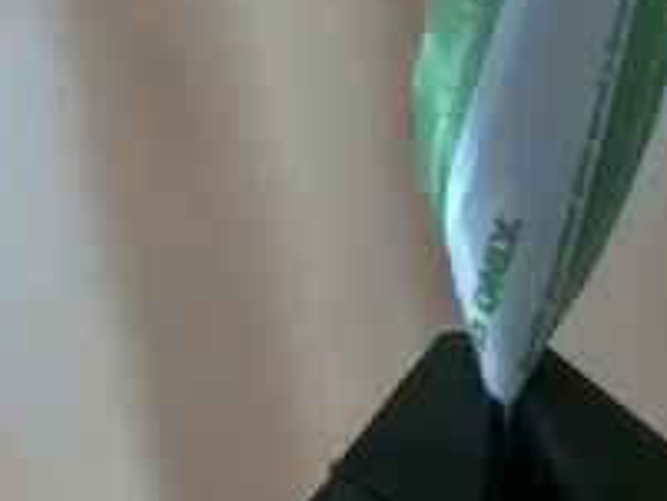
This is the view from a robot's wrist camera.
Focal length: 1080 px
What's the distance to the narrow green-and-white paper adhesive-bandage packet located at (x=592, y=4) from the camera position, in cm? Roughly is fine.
It's 9 centimeters away.
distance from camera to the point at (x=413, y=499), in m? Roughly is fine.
The depth is 0.07 meters.
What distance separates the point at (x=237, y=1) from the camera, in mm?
Somewhere near 215 millimeters.
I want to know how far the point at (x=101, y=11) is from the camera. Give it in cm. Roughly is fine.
Roughly 23 centimeters from the viewpoint.
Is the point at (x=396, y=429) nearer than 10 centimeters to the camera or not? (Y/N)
Y
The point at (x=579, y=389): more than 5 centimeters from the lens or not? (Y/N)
Y
